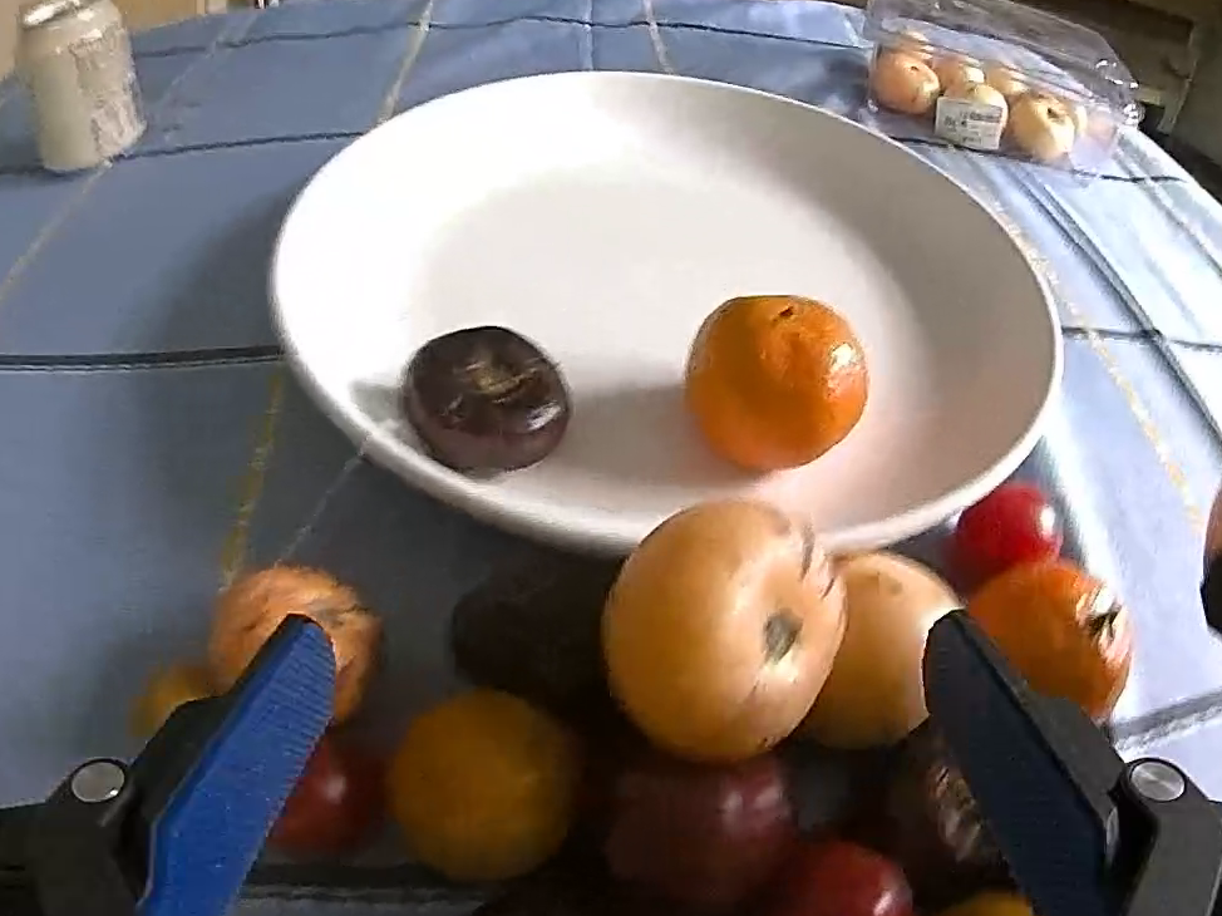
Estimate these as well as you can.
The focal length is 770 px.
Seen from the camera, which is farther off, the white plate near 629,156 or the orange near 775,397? the white plate
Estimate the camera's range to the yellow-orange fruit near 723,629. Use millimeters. around 121 millimeters
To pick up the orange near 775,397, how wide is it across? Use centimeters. around 4.7 centimeters
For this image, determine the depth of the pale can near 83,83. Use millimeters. around 292 millimeters
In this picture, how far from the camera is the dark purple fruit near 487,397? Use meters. around 0.188 meters
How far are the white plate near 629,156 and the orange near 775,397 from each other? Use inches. around 7.1 inches
